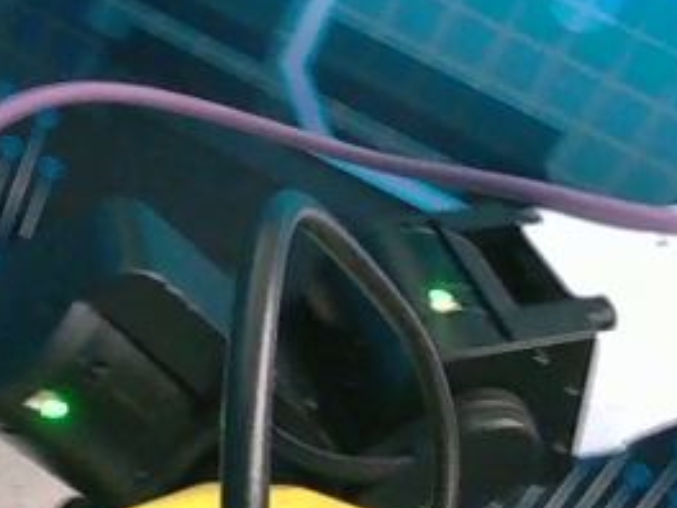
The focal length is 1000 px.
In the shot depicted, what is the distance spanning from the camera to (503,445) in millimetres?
268

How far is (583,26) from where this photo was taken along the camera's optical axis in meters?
0.653

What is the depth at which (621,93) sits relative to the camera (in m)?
0.667

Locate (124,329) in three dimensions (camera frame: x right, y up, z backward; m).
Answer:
(-0.054, -0.019, -0.248)

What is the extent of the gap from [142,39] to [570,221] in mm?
462

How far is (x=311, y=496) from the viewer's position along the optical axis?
0.090 metres

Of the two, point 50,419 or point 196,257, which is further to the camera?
point 196,257

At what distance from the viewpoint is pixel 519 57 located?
0.668 meters

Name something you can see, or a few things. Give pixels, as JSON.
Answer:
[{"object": "black cable", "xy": [250, 411]}]

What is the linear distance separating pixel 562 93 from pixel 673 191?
0.099 m

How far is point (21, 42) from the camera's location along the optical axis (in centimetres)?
72.1

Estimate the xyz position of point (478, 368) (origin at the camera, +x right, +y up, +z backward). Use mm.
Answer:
(36, -29, -268)

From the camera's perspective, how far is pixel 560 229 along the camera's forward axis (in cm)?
31.6

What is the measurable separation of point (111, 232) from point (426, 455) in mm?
99

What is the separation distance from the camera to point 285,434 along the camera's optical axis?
267 millimetres

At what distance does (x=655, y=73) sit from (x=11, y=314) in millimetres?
512

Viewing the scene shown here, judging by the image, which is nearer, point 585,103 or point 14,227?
point 585,103

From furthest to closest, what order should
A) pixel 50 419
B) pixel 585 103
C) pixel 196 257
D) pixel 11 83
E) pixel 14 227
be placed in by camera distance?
pixel 14 227
pixel 11 83
pixel 585 103
pixel 196 257
pixel 50 419
